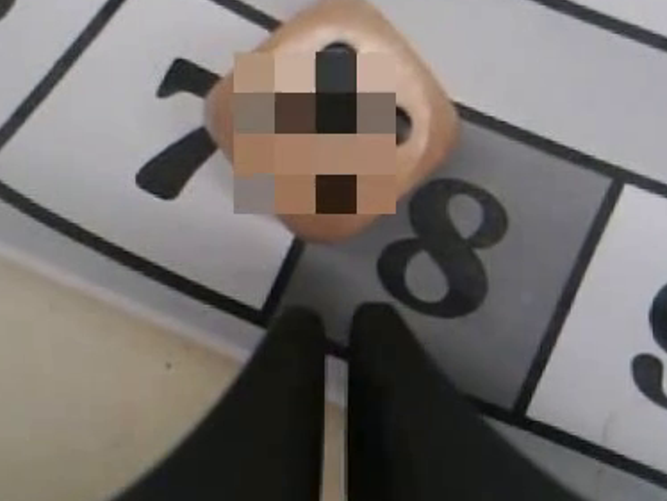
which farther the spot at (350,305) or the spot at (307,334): the spot at (350,305)
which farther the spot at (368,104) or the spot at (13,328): the spot at (13,328)
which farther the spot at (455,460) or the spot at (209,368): the spot at (209,368)
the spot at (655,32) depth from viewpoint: 15 cm
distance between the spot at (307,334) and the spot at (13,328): 6 cm
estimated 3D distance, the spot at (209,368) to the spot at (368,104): 6 cm
